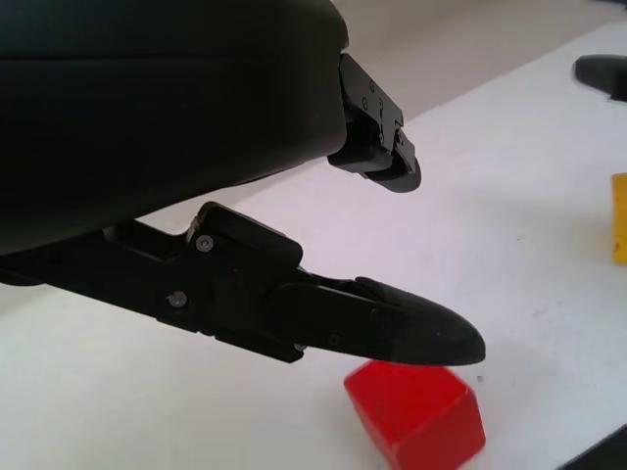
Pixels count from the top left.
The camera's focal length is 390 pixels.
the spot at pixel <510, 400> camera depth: 9in
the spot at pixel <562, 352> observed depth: 9in
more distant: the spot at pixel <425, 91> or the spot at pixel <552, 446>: the spot at pixel <425, 91>
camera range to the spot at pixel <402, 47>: 18in
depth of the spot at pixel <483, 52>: 19in
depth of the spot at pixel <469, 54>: 19in
